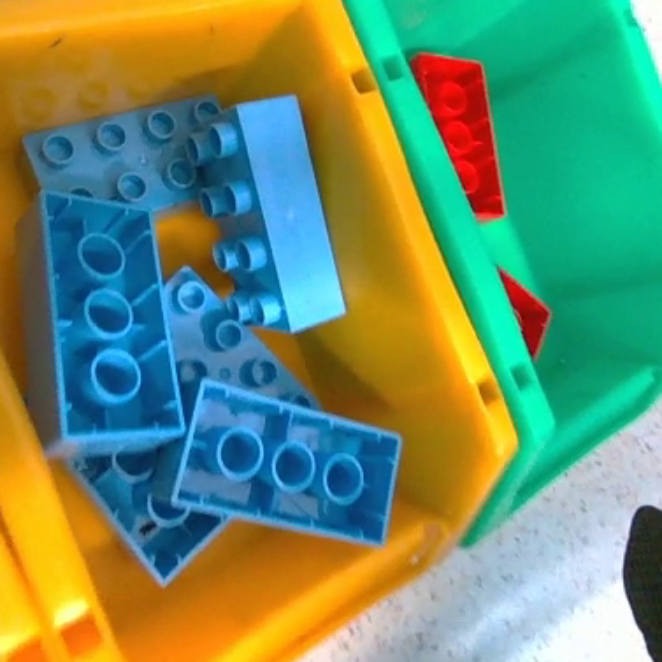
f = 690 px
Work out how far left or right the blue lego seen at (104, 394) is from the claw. Left by 4.6 cm
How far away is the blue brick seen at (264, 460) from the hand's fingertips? Roughly 8.9 cm
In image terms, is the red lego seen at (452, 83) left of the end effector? No
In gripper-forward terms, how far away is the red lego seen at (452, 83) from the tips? Roughly 20.8 cm
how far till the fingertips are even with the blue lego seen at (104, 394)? Roughly 6.3 cm
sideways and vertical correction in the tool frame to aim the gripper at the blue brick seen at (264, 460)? Left by 1.0 cm, down by 4.8 cm
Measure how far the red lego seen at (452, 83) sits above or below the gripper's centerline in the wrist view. Up by 2.6 cm
